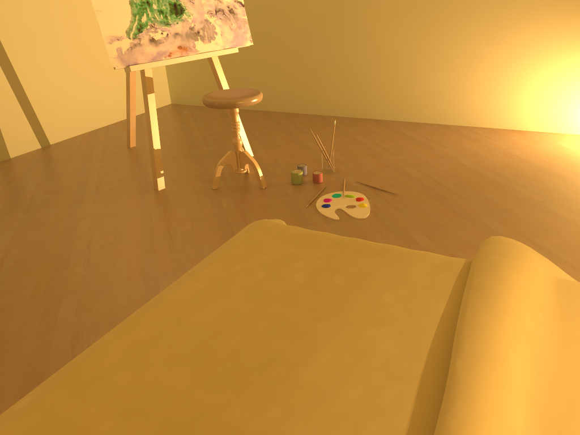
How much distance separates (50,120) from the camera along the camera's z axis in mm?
4138

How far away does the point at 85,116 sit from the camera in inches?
175

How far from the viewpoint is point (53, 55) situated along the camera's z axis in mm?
4065

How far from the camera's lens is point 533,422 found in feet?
2.81

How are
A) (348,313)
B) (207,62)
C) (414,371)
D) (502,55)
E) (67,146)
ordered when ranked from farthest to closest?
(207,62) → (67,146) → (502,55) → (348,313) → (414,371)

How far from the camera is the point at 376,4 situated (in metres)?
3.92

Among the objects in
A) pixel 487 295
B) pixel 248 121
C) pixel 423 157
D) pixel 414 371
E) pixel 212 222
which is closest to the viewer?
pixel 414 371

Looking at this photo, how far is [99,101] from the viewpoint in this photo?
4.53 meters

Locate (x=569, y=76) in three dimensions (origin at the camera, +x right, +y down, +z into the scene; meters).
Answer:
(1.94, -0.98, 3.49)

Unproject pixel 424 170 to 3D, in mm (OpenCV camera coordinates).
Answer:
(840, -292, 3138)

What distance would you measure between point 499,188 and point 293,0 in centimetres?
247

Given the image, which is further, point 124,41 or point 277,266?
point 124,41

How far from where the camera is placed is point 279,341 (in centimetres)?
109

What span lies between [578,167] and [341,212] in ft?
5.07

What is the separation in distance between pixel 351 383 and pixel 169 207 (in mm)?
2088

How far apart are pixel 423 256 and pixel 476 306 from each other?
0.32 m

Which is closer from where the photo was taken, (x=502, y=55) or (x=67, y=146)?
(x=502, y=55)

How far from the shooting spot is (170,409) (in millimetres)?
933

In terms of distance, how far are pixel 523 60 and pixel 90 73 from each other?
11.5 feet

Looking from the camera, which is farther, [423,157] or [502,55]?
[502,55]

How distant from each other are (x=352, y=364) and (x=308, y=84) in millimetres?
3772

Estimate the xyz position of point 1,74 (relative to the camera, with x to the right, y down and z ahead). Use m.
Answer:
(-2.14, -1.06, 3.72)

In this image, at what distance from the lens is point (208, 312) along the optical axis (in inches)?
47.2
